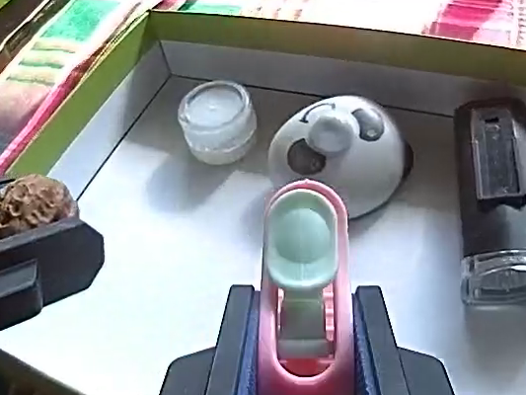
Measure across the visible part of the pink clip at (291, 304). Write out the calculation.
True size ≈ 1.7 cm
Endpoints: (260, 304), (350, 304)
Size in pixels = 350 − 260 = 90 px
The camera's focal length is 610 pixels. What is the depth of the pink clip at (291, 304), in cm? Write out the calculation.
Distance = focal length × true size / size in pixels = 610 × 1.7 / 90 = 11.5 cm
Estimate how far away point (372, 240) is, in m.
0.188
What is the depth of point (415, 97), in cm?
21.7
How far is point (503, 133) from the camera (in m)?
0.182
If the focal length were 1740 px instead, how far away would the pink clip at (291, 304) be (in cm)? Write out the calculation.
Distance = focal length × true size / size in pixels = 1740 × 1.7 / 90 = 32.9 cm
